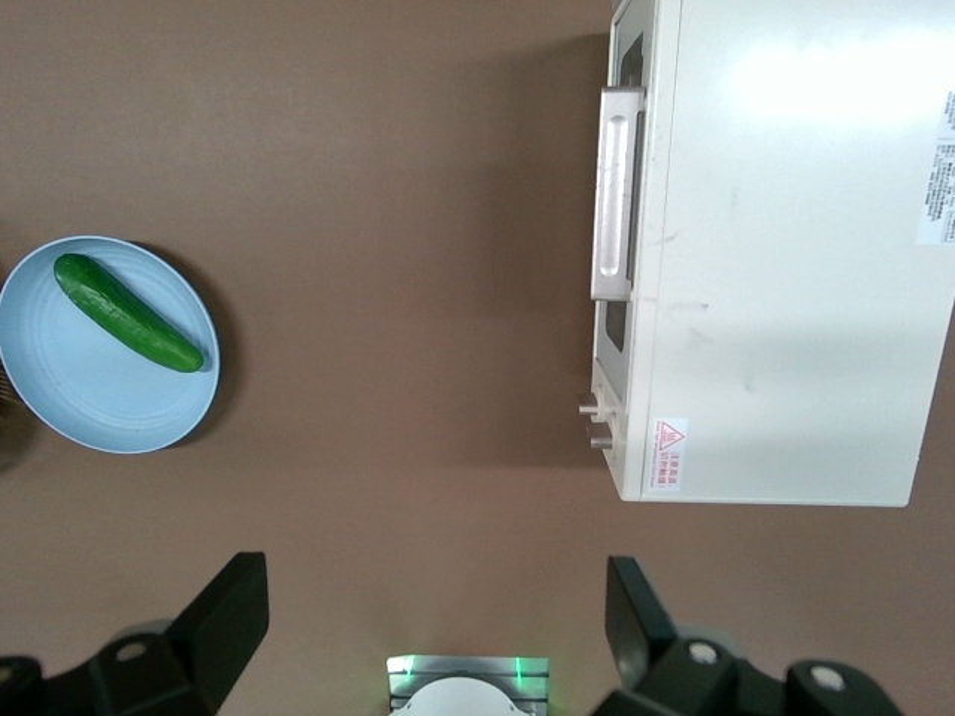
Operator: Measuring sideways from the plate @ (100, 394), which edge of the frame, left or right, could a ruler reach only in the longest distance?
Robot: right
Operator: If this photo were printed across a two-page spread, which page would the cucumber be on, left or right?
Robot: left
